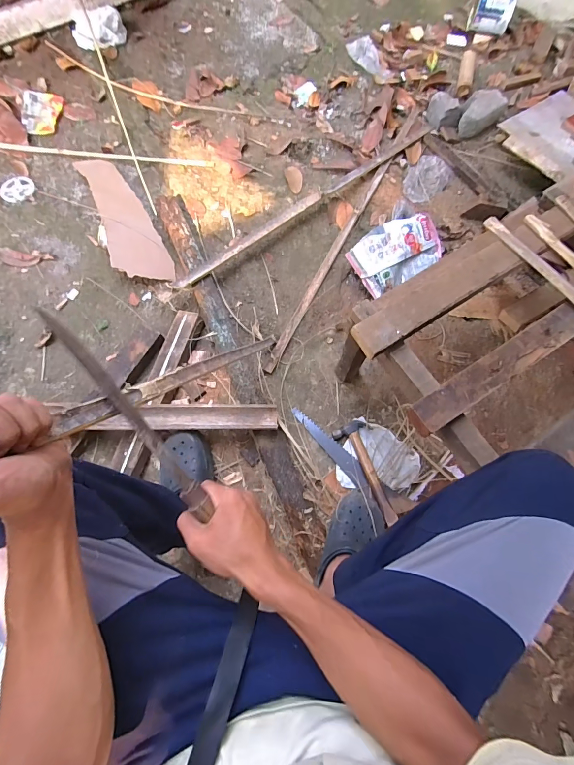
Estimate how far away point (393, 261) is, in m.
0.926
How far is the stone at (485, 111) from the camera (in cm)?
113.2
